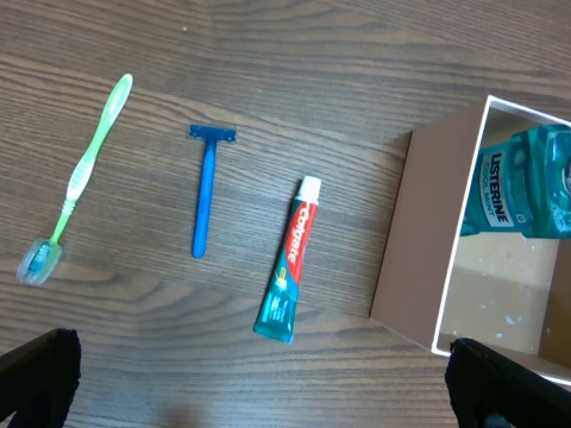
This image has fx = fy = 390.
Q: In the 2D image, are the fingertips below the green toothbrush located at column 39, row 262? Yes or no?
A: Yes.
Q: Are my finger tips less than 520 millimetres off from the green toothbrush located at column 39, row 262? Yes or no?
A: Yes.
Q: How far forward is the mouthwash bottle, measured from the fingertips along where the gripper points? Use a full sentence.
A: Counting only the direction the gripper points, the mouthwash bottle is ahead of the jaw tips by 157 millimetres.
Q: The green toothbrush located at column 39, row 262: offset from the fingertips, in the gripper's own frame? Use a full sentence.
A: It's 172 millimetres to the left, 92 millimetres down and 181 millimetres forward.
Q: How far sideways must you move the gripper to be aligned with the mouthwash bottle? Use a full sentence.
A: Seen from the wrist camera, the mouthwash bottle is offset from the fingertips by 178 millimetres to the right.
